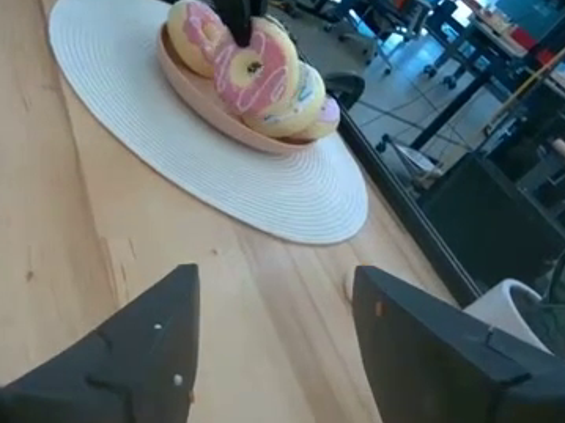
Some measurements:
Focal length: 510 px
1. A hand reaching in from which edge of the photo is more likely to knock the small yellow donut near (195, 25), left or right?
left
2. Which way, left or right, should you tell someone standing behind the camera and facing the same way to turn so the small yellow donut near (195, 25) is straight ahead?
left
